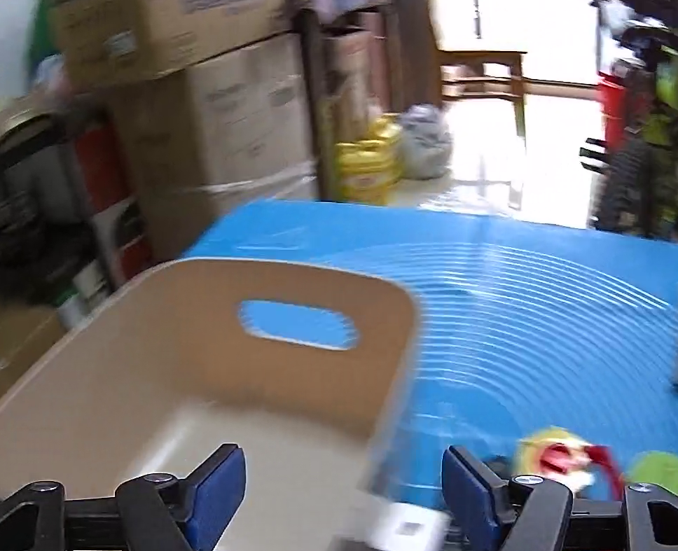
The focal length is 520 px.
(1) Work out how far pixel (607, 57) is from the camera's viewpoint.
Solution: 2.622 m.
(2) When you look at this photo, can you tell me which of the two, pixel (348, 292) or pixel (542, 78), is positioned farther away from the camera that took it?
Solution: Pixel (542, 78).
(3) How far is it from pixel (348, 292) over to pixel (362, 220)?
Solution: 0.322 m.
